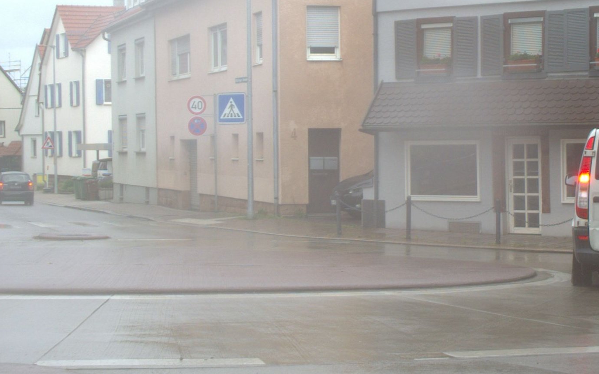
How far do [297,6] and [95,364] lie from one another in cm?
2848

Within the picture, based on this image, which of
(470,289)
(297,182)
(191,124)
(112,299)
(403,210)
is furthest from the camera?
(191,124)

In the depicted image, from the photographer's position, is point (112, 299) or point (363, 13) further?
point (363, 13)

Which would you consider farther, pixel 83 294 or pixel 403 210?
pixel 403 210

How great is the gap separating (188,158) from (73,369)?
39726mm

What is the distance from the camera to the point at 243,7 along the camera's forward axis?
42.9m

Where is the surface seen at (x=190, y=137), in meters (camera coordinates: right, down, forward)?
(-3.64, -1.64, 49.68)

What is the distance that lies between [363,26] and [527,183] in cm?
635

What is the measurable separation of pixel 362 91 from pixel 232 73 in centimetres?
655

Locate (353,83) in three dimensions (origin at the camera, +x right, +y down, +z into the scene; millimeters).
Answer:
(1404, -2676, 38747)

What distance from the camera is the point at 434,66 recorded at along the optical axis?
30.9 meters

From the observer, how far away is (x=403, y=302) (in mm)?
14588

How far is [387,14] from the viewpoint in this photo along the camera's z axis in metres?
31.6

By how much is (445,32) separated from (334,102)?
794cm

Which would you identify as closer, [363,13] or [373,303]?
[373,303]

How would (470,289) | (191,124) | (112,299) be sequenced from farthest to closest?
(191,124)
(470,289)
(112,299)

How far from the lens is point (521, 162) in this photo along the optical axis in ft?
98.9

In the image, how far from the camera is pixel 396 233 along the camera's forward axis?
31.3 metres

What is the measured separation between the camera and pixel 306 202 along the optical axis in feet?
126

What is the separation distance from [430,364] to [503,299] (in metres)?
4.71

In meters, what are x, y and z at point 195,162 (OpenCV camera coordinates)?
(-3.46, -0.79, 49.42)

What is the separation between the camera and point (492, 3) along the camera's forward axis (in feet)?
99.0

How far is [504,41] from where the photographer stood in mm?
30057
